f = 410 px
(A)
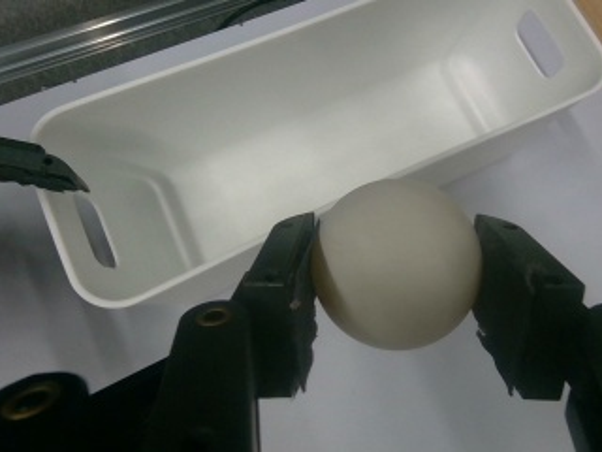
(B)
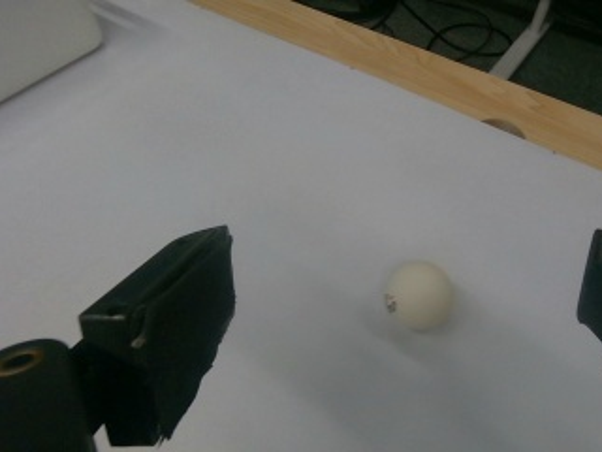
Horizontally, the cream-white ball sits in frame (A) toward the right.
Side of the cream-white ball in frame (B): right.
